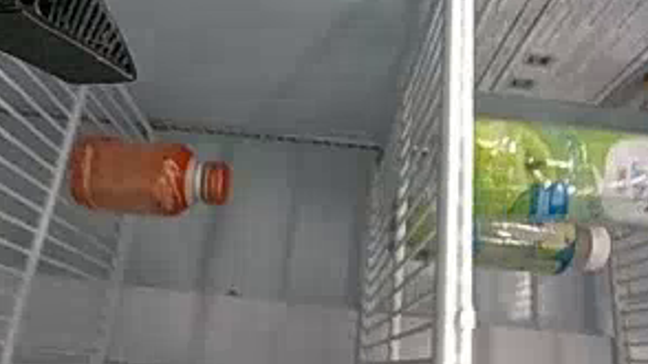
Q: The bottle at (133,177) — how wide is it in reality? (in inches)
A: ~2.3 in
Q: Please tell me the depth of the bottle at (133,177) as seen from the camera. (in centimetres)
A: ~39.0 cm
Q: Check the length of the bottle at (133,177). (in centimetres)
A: ~13.0 cm
